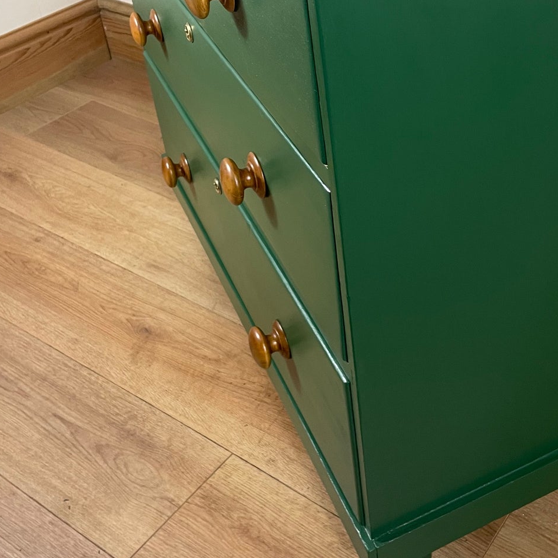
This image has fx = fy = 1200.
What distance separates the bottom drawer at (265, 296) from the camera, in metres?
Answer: 1.54
